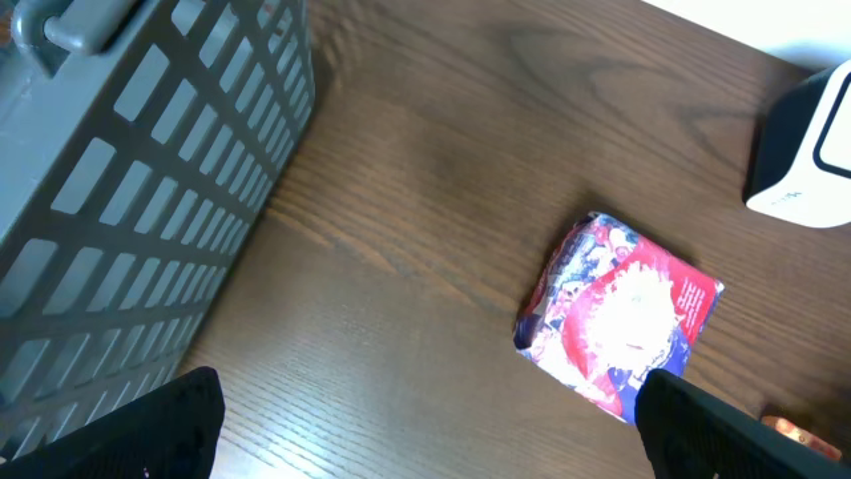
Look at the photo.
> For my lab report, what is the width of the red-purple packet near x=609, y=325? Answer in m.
It measures about 0.124 m.
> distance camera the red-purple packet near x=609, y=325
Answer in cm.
Maybe 32.1 cm.
